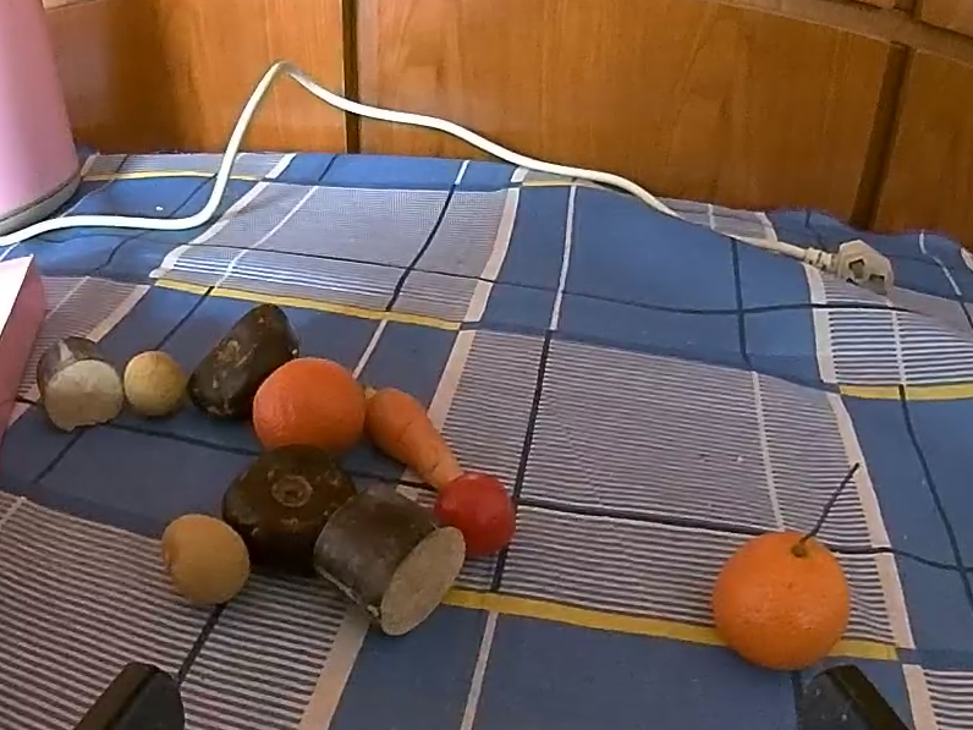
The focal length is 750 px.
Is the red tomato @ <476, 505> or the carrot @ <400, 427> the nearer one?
The red tomato, by the look of it.
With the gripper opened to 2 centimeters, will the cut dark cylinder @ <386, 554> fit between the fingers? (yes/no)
No.
